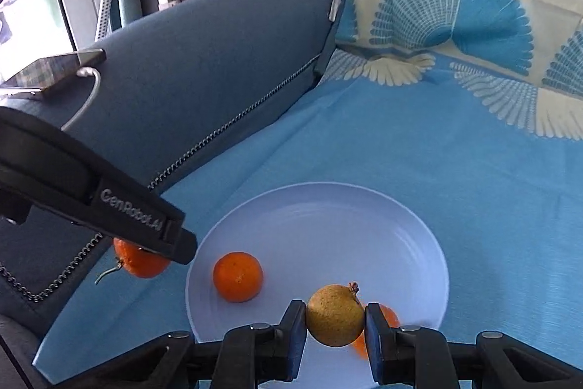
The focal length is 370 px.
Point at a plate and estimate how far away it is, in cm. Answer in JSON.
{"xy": [311, 234], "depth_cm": 32.1}
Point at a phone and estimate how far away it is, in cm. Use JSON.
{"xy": [44, 76], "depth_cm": 25.6}
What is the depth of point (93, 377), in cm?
6.3
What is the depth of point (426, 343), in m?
0.09
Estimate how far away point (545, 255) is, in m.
0.30
